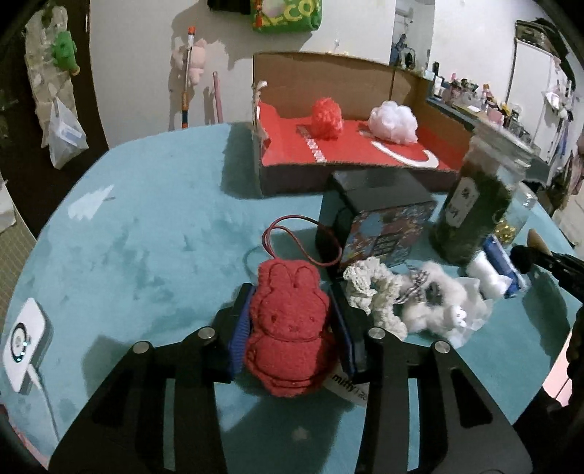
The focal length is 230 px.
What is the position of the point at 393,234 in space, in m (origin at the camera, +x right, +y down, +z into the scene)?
(0.066, 0.001, 0.134)

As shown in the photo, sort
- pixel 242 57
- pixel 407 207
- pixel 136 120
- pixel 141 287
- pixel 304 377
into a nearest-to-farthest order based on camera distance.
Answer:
1. pixel 304 377
2. pixel 407 207
3. pixel 141 287
4. pixel 242 57
5. pixel 136 120

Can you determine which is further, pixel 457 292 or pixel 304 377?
pixel 457 292

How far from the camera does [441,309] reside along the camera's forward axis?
0.119m

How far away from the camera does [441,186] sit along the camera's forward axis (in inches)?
9.38

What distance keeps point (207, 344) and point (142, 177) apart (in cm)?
27.3

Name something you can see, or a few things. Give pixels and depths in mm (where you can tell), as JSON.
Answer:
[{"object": "red knitted ball", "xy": [326, 119], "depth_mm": 299}, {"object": "white puff", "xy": [393, 121], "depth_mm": 317}, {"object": "open cardboard box", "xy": [350, 160]}, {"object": "black patterned tin", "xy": [379, 226], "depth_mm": 124}, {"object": "fluffy white toy", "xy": [438, 310], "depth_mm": 120}, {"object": "red plush bunny", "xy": [288, 324], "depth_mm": 88}]

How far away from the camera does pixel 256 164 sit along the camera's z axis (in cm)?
19.8

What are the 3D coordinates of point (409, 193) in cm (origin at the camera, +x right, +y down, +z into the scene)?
(7.5, -2.5, 12.6)

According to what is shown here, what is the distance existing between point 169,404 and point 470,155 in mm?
268

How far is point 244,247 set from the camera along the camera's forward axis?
175 millimetres

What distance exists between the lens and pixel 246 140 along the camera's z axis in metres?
0.324

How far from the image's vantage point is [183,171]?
0.843 feet

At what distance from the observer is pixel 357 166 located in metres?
0.198

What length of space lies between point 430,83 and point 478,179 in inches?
14.69

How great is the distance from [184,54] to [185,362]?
1.209m

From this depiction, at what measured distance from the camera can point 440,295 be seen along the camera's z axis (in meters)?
0.130

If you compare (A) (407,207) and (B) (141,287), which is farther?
(B) (141,287)
